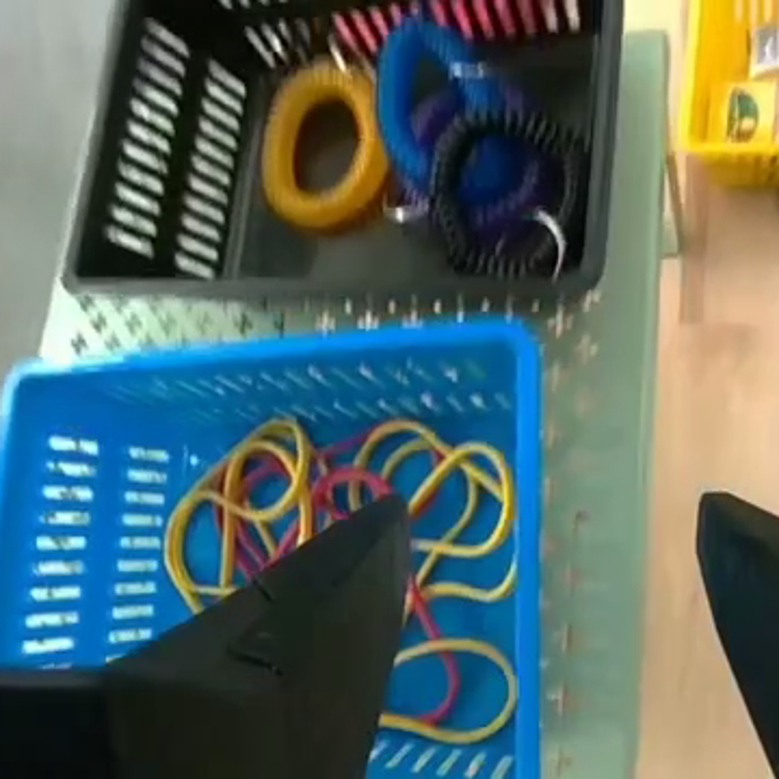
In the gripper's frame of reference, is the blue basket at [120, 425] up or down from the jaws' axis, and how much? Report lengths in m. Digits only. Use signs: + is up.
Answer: -0.030
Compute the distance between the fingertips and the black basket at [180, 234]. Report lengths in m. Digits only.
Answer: 0.182
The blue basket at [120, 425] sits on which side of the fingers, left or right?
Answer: left
